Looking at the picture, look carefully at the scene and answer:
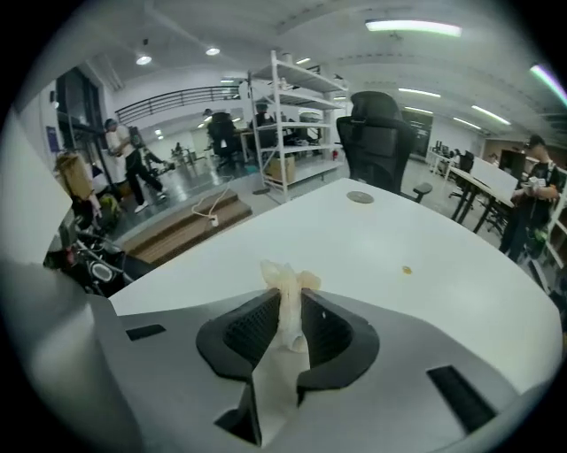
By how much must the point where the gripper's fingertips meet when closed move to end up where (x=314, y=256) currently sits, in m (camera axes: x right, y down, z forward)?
(0.037, -0.017, 0.047)

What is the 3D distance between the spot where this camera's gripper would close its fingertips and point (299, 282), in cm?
2.2

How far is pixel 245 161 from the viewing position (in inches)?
116.44

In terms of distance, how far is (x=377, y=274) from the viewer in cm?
12.4

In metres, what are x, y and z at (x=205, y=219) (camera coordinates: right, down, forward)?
(-0.957, -0.069, 1.391)

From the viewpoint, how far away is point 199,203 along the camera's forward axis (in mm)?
1596

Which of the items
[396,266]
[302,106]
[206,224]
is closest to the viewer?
[396,266]

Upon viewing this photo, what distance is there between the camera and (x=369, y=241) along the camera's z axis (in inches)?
6.42

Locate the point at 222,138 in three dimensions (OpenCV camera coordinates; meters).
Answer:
(-1.375, -1.807, 2.310)

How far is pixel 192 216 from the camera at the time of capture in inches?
54.74

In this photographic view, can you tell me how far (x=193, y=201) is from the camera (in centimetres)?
168.9

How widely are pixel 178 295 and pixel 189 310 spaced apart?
0.082ft

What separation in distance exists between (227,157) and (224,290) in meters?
3.345

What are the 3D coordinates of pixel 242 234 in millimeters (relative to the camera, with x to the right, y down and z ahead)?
(-70, 12, 193)

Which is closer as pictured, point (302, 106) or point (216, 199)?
point (216, 199)

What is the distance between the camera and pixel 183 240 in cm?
115.8

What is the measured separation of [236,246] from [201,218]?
1565 mm

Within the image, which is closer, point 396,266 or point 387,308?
point 387,308

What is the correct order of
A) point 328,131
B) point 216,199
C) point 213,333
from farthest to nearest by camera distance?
point 328,131 > point 216,199 > point 213,333

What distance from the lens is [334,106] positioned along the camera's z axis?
2.068m

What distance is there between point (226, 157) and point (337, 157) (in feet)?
9.030

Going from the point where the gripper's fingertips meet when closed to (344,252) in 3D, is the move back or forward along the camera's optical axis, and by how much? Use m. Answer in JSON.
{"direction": "forward", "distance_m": 0.047}

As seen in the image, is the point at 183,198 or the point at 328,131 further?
the point at 328,131

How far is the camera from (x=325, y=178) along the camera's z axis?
2.580 m

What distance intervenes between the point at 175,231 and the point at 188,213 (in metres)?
0.266

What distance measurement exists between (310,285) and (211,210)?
66.81 inches

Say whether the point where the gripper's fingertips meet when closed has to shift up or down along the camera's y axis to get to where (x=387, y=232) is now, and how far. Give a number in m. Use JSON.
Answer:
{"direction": "up", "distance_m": 0.044}
